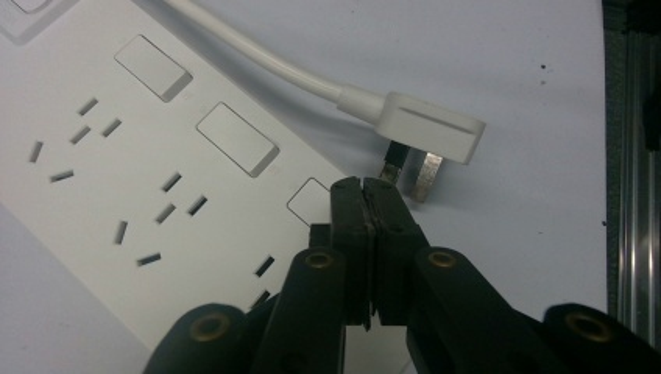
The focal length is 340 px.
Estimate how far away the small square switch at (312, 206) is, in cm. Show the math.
True span ~ 1.3 cm
Edges: (300, 220), (327, 191)
Span in the image = sqrt((327 - 300)**2 + (220 - 191)**2) = 40 px
Depth = focal length * true span / span in the image = 340 * 1.3 / 40 = 11.1 cm
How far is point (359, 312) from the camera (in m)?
0.080
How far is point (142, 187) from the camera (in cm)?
11.7
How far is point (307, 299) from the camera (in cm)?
6.0
